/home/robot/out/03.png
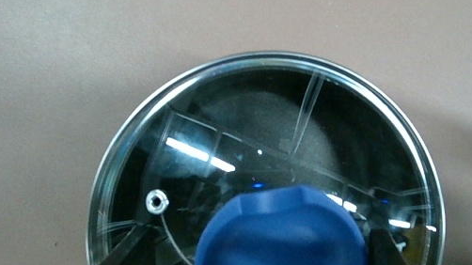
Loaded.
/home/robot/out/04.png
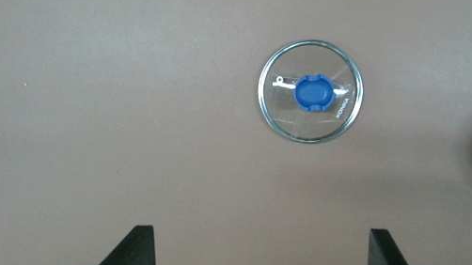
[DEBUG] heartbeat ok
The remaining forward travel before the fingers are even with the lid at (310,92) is 40.0cm.
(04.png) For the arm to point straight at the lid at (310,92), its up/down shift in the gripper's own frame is 5.7cm up.
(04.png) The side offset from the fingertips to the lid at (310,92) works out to 4.9cm to the right.
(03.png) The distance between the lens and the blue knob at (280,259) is 13.1cm.
